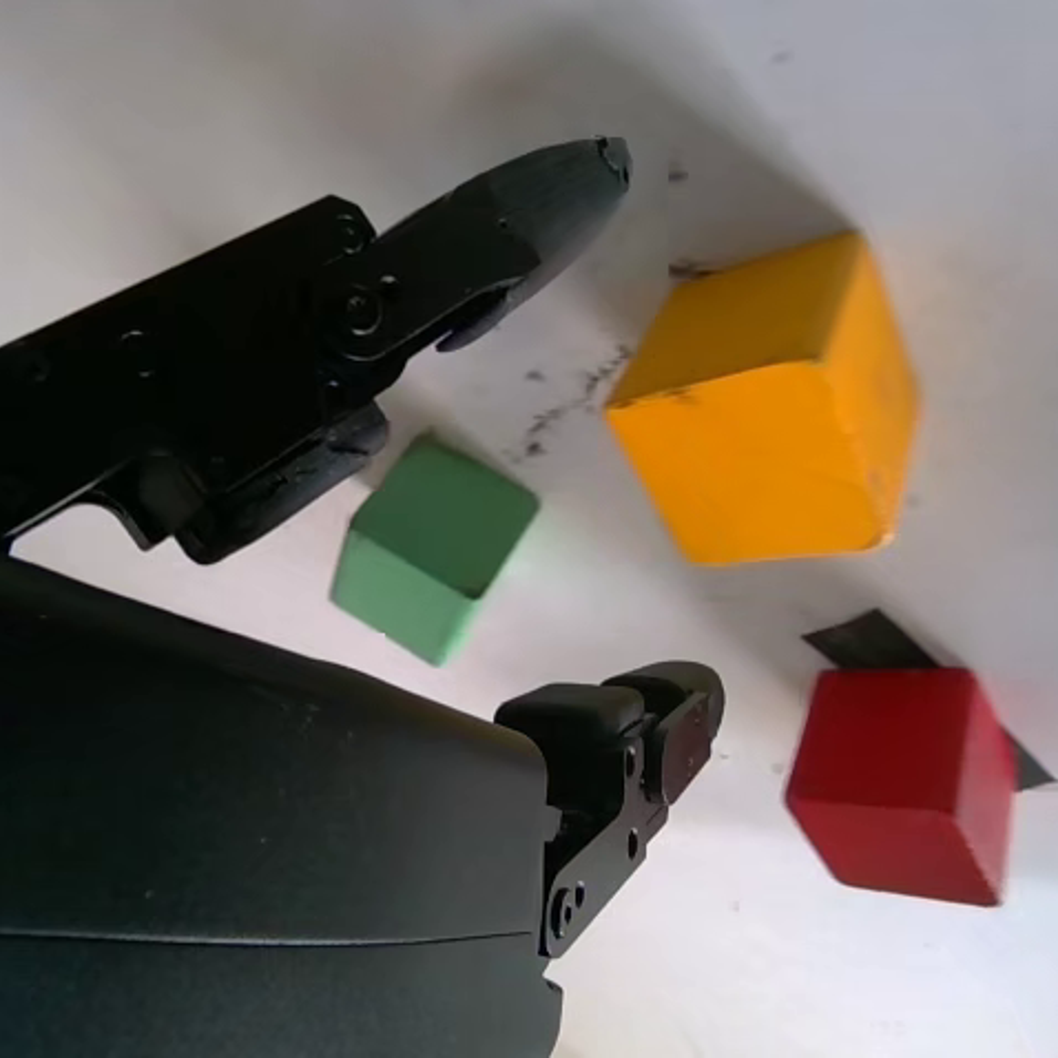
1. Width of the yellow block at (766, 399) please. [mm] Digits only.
68
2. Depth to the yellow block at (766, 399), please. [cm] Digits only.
16.2
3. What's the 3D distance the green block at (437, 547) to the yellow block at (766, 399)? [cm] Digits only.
12.2
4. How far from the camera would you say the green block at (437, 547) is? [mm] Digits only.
261
